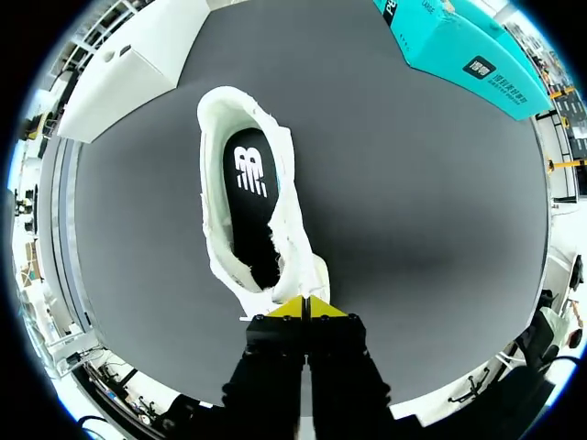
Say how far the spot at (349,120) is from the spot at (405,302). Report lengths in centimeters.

26.6 centimeters

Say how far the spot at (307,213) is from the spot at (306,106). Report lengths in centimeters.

14.3 centimeters

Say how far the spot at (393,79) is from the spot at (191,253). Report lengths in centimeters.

40.4 centimeters

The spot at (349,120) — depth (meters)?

0.222 meters

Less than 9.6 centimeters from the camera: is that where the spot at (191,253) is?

no

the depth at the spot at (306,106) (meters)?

0.221 meters

